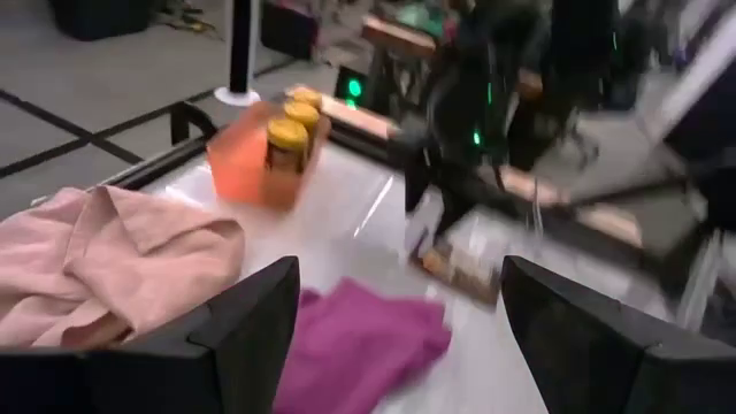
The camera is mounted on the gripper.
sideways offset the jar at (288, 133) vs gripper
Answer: 0.11 metres left
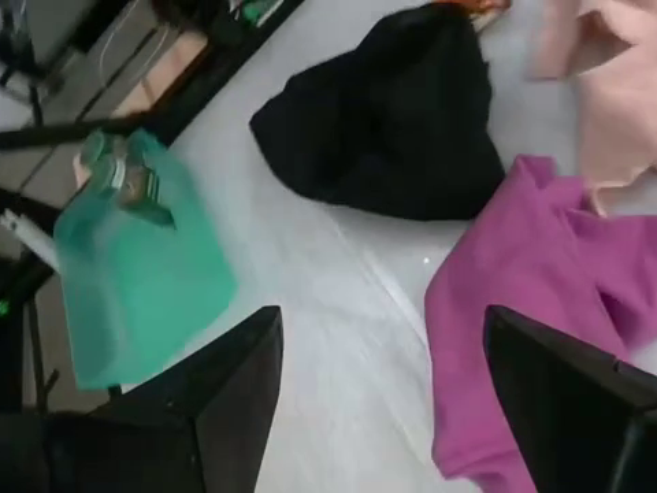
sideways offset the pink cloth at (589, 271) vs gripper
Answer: 0.14 metres right
